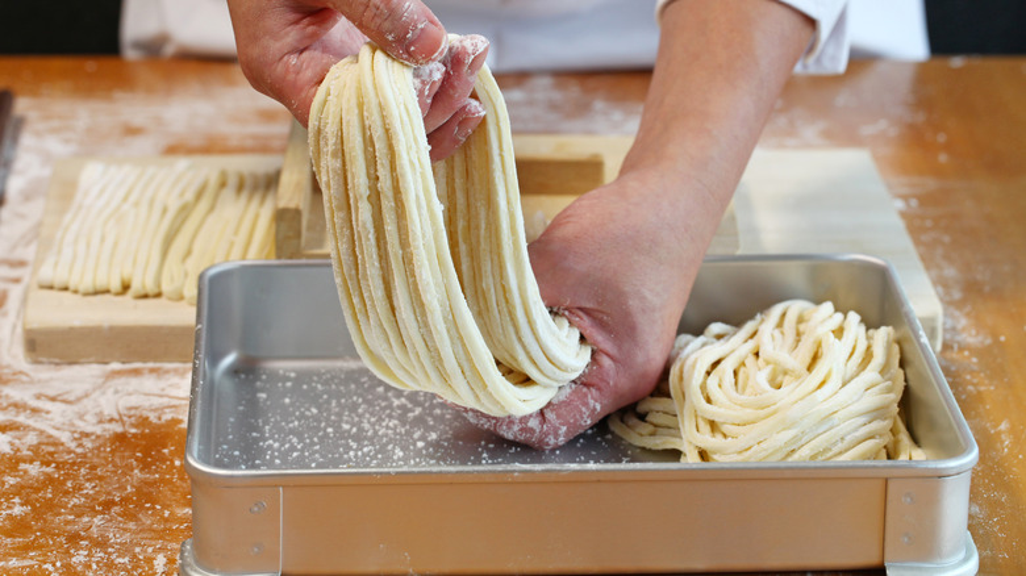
How long is the tray rim near x=591, y=470 please?
A: 0.11 m B: 0.31 m C: 0.07 m D: 0.19 m
-> B
How far away from the viewer does the tray rim near x=591, y=470 sit?
A: 1.12 m B: 0.69 m
-> B
How long would the wooden cutting board near x=550, y=183 be if I held it up to a ruler?
A: 0.48 m B: 0.24 m
-> A
please estimate depth for the wooden cutting board near x=550, y=183
A: 0.97 m B: 1.66 m
-> A
